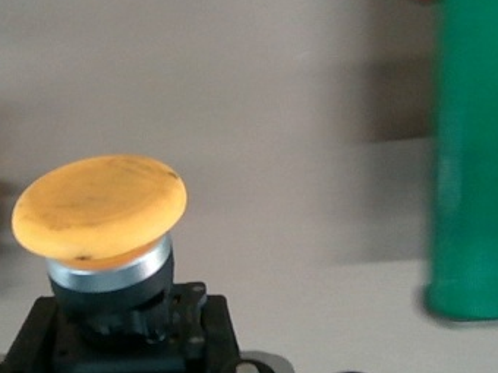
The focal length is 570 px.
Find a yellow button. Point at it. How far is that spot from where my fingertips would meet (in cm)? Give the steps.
Where the fingertips would meet: pixel (131, 327), depth: about 16.4 cm
Yellow button: pixel (101, 208), depth: about 13.1 cm
Ahead = object depth - fingertip depth = 13.1 - 16.4 = -3.3 cm
Right of the fingertips: about -0.5 cm
Down from the fingertips: about -4.0 cm
Distance = sqrt(ahead^2 + right^2 + down^2) = sqrt((-3.3)^2 + (-0.5)^2 + (-4.0)^2) = 5.2 cm
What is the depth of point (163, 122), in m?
0.278
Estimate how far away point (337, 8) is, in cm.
25.2
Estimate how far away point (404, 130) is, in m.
0.273
